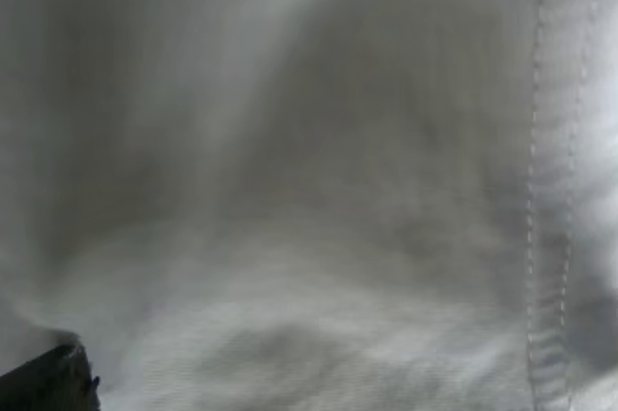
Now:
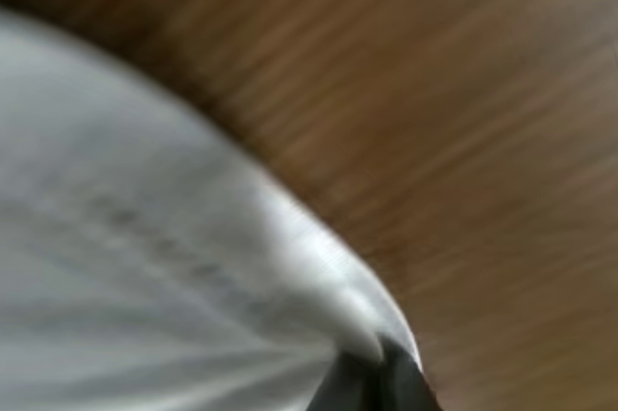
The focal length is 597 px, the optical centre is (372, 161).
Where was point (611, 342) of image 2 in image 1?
out of view
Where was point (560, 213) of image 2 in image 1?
out of view
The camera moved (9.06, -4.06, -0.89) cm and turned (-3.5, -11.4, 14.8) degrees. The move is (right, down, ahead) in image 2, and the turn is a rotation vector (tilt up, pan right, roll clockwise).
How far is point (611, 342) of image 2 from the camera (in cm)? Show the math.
In image 1: out of view, so can't triangulate
Depth: about 9.6 cm
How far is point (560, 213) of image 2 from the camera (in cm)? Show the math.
In image 1: out of view, so can't triangulate
Depth: about 8.0 cm
